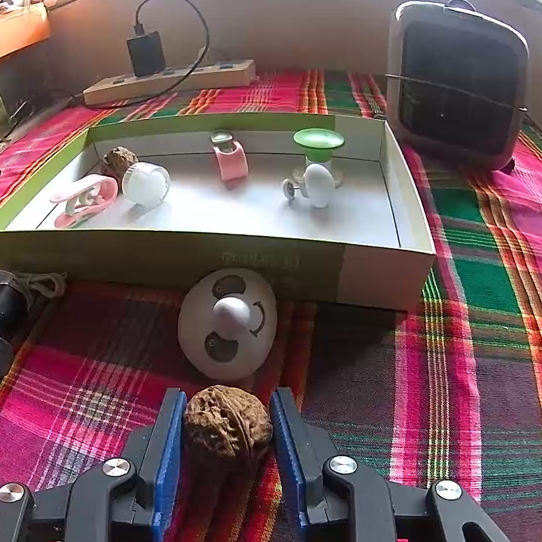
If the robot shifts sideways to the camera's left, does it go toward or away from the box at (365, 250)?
away from
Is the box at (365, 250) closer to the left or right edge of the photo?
right
